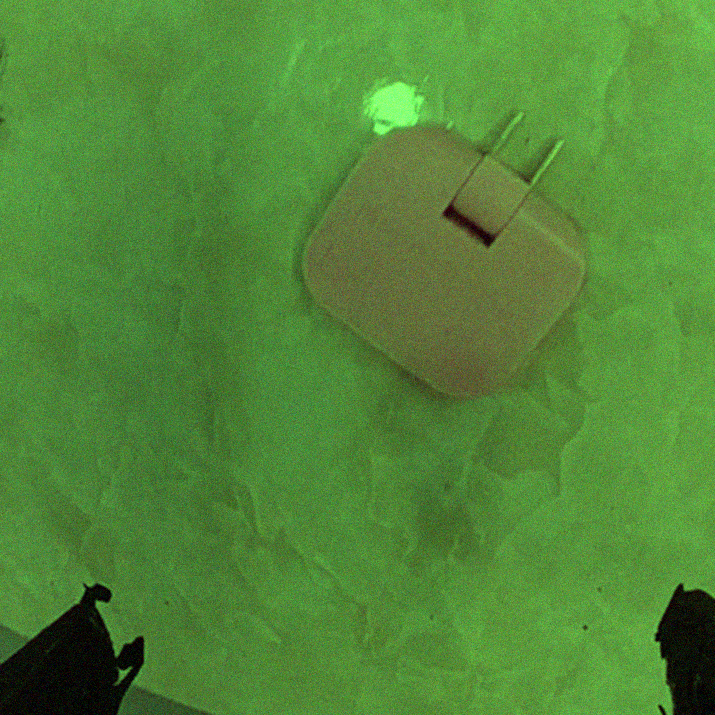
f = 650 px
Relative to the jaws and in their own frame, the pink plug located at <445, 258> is 1 inch right, 1 inch up and 4 inches forward.
